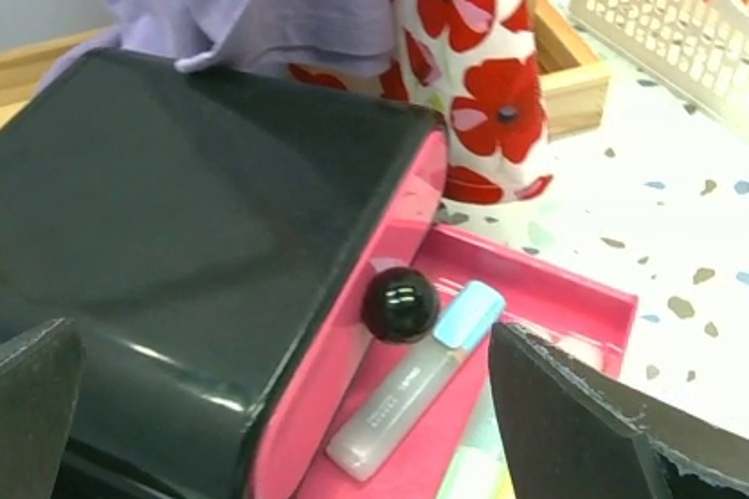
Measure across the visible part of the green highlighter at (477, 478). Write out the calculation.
Real span ≈ 2.1 cm
Opposite edges: (448, 468), (499, 486)
Span in the image = √((499 − 448)² + (486 − 468)²) = 54 px
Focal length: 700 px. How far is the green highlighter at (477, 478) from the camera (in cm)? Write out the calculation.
Depth = focal length × real span / span in the image = 700 × 2.1 / 54 = 27.2 cm
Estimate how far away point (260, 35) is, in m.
0.355
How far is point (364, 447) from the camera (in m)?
0.304
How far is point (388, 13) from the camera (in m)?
0.374
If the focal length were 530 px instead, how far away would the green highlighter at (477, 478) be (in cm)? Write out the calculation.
Depth = focal length × real span / span in the image = 530 × 2.1 / 54 = 20.6 cm
